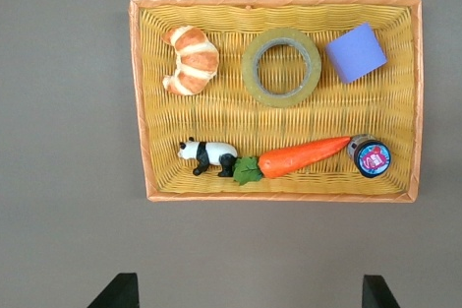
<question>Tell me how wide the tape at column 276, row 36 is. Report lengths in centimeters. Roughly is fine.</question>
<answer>About 11 cm.</answer>
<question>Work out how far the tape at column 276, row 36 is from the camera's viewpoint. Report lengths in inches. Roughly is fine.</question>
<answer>About 21 in.</answer>
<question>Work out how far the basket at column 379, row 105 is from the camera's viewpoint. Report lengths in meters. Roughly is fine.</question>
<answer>About 0.58 m.</answer>
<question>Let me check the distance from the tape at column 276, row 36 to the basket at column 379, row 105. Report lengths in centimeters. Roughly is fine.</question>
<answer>About 19 cm.</answer>
